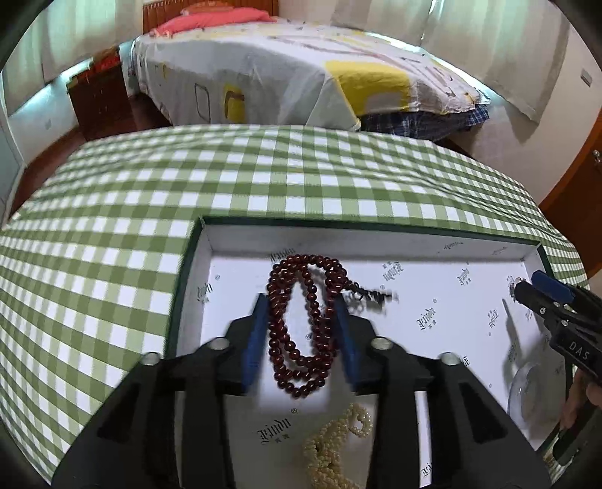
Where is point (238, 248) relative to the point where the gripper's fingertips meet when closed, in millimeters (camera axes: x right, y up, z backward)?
(-39, 31, -10)

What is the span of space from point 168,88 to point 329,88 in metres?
0.791

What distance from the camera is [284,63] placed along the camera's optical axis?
0.267 meters

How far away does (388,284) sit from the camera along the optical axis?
147 mm

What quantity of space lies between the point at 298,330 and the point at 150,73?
1.387 m

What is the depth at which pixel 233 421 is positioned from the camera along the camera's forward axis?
0.092m

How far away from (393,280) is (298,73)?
0.295 metres

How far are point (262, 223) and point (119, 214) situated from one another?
0.458 feet

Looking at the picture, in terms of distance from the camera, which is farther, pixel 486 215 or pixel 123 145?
pixel 123 145

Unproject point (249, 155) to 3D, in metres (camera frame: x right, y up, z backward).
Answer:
(-0.050, 0.084, -0.210)

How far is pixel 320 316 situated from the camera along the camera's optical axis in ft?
0.424

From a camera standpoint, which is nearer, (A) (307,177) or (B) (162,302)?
(B) (162,302)

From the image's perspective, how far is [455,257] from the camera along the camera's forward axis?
0.531 feet

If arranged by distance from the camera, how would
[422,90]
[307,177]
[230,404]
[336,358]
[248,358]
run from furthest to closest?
[422,90]
[307,177]
[336,358]
[230,404]
[248,358]

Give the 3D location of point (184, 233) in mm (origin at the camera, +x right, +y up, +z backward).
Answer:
(-85, 7, -154)

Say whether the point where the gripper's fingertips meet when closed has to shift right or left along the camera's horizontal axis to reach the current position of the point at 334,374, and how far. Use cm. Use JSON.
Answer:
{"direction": "right", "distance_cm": 1.9}

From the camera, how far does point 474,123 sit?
2.862 feet

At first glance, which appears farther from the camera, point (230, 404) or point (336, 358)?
point (336, 358)

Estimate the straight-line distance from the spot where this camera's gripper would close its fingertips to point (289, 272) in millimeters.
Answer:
20

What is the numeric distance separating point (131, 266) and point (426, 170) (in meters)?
0.342

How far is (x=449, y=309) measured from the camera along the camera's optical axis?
14.1 centimetres

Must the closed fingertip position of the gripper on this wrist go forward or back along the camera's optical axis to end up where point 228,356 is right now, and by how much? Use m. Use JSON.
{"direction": "back", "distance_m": 0.058}

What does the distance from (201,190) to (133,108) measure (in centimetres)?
199.6

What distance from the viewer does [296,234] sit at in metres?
0.133

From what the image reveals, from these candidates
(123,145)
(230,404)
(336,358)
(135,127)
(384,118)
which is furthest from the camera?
(135,127)

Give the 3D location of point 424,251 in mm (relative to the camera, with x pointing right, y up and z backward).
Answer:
(89, -6, -151)

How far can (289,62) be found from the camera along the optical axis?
0.262 m
